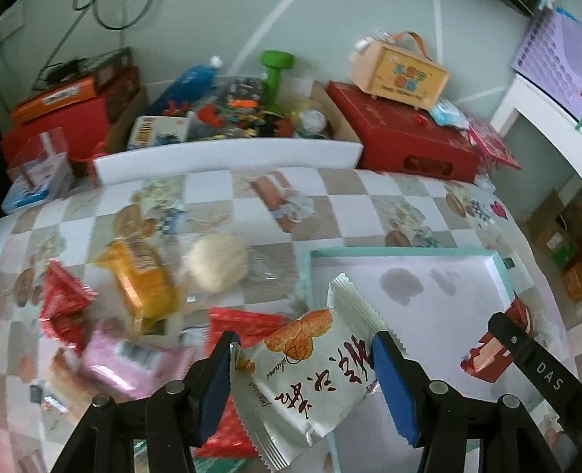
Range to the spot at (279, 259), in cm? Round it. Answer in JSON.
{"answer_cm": 28}
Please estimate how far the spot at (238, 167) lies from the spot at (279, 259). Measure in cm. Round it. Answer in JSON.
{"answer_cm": 16}
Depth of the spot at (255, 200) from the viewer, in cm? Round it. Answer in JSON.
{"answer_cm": 32}
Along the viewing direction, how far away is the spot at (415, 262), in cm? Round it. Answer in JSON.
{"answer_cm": 30}
